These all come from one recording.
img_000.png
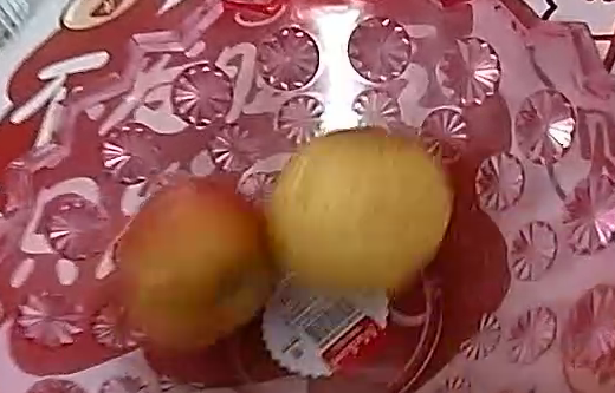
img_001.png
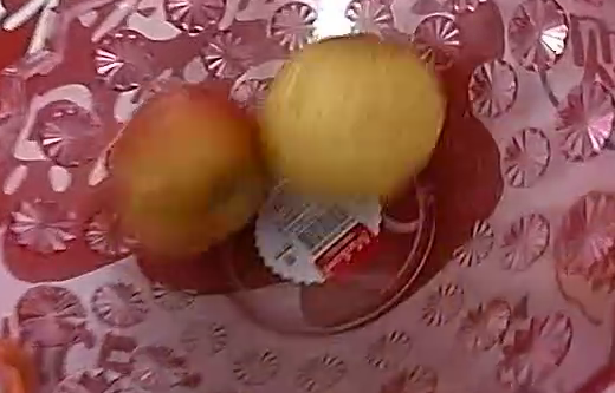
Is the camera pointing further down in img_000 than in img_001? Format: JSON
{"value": "no"}
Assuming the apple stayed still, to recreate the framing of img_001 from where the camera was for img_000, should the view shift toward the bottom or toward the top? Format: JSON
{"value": "toward the bottom"}
